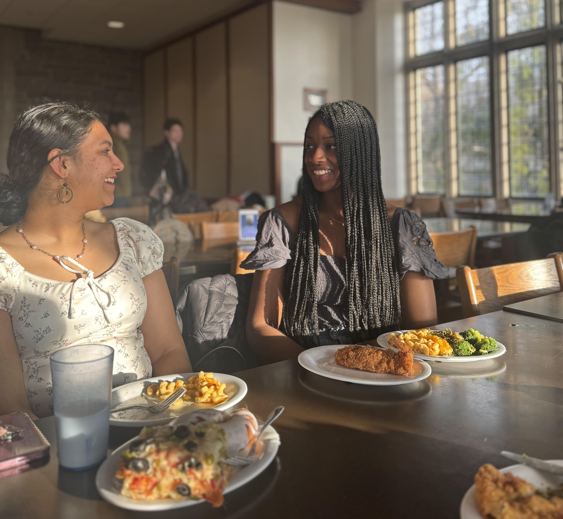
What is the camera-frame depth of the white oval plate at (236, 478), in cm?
69.2
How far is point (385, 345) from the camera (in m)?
1.139
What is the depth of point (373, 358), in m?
1.104
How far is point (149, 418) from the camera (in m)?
0.986
